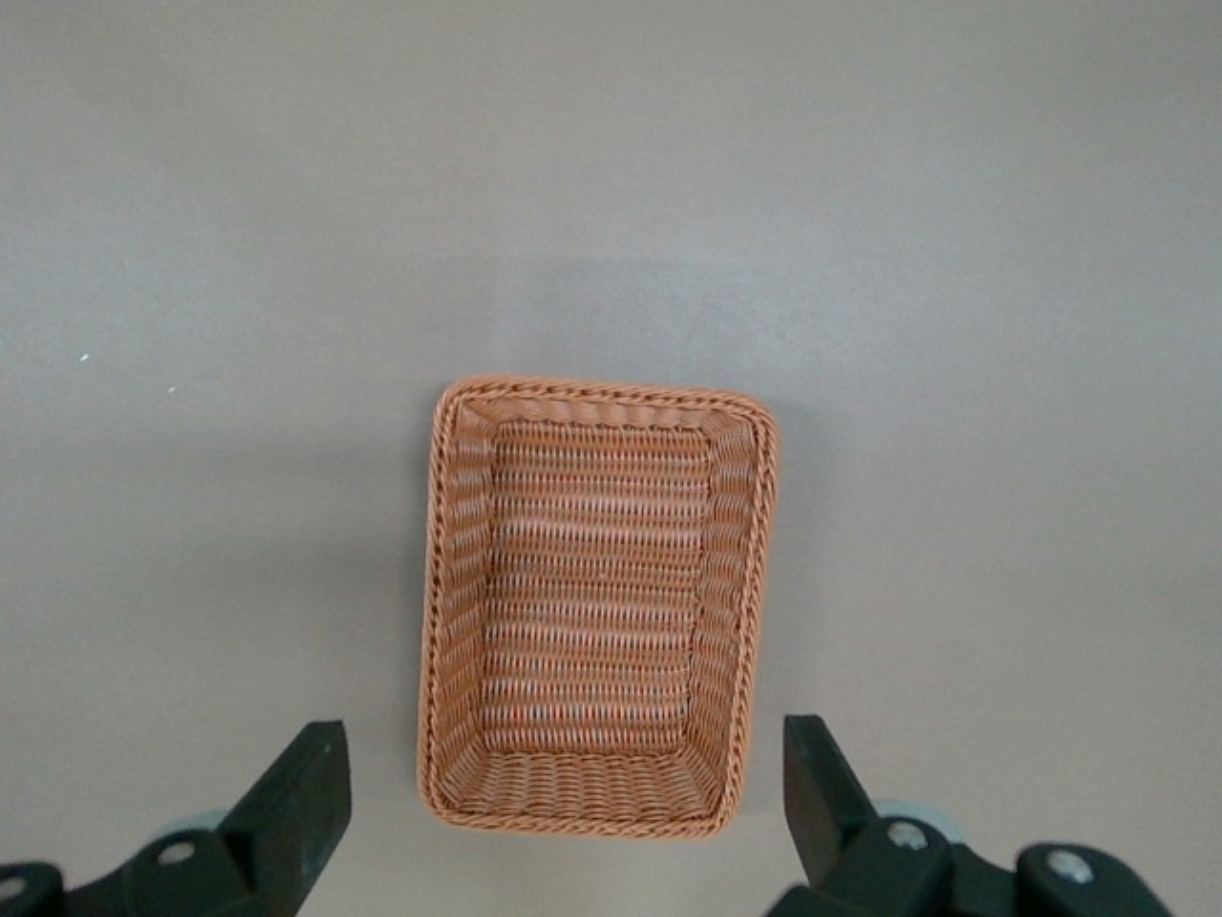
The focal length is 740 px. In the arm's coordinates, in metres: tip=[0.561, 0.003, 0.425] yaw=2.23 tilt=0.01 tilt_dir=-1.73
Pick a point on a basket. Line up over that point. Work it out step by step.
Basket: pixel (600, 514)
Spot straight below the gripper: (601, 480)
Error right in the image ≈ -0.001 m
Error up in the image ≈ -0.028 m
Image right, in the arm's axes = (cos(yaw), sin(yaw)) = (cos(2.23), sin(2.23)) = (-0.612, 0.790)
Image up, in the arm's axes = (-sin(yaw), cos(yaw)) = (-0.790, -0.612)
Move = error right × image right + error up × image up = -0.001 × (-0.612, 0.790) + (-0.028) × (-0.790, -0.612) = (0.023, 0.016) m
Target = tip + move = (0.561, 0.003) + (0.023, 0.016) = (0.584, 0.019) m
Distance to move = √(0.023² + 0.016²) = 0.028 m
Already lined up (within 0.02 m)? 0.028 ≥ 0.02, so no
